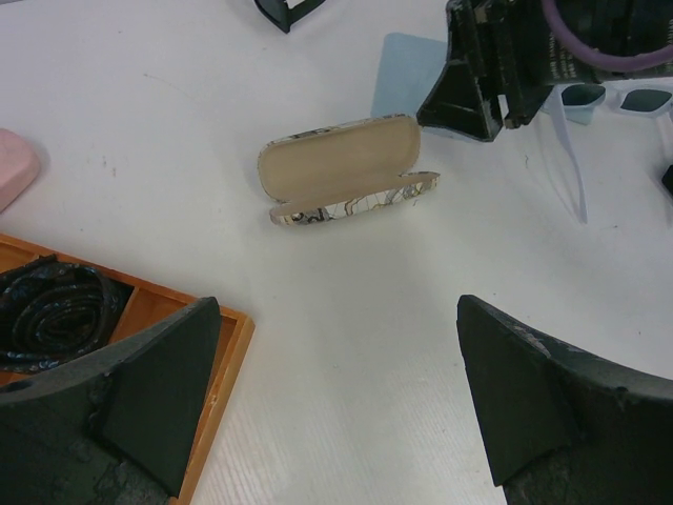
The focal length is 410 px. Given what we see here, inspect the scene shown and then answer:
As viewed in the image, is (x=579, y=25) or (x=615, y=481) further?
(x=579, y=25)

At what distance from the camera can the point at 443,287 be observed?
381 millimetres

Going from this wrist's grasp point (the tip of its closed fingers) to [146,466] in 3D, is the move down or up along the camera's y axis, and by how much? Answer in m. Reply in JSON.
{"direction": "down", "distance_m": 0.029}

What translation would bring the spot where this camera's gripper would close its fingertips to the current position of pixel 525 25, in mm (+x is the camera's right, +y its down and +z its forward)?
(112, -155, 95)

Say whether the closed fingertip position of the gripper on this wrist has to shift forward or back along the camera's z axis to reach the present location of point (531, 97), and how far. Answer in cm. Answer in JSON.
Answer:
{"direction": "forward", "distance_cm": 12.3}

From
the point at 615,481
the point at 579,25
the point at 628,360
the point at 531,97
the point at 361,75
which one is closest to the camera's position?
the point at 615,481

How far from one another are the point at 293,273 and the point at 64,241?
210mm

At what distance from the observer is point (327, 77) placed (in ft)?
1.49

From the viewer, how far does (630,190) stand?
43.5 cm

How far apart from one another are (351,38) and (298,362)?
371 mm

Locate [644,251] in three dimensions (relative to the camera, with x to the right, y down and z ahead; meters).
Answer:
(0.305, 0.000, 0.411)

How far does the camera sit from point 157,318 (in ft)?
1.15

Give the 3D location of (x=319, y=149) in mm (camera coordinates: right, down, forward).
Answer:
(-22, -93, 377)

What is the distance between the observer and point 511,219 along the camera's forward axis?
412mm

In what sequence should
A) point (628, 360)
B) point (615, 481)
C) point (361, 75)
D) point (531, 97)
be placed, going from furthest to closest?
point (361, 75), point (628, 360), point (531, 97), point (615, 481)

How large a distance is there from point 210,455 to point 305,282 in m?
0.16

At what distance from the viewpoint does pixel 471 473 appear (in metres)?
0.33

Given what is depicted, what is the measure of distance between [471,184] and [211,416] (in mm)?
321

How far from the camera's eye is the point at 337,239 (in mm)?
389

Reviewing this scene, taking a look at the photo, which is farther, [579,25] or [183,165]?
[183,165]

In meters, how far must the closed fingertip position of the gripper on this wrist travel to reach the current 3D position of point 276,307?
0.22

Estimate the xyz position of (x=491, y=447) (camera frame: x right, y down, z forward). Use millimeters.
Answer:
(42, 55, 114)

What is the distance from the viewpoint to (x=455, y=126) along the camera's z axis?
32.4cm

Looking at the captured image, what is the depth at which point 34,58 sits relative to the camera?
0.43 metres

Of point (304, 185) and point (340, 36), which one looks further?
point (340, 36)

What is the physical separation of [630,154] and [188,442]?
0.52 metres

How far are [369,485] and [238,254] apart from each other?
22.4 cm
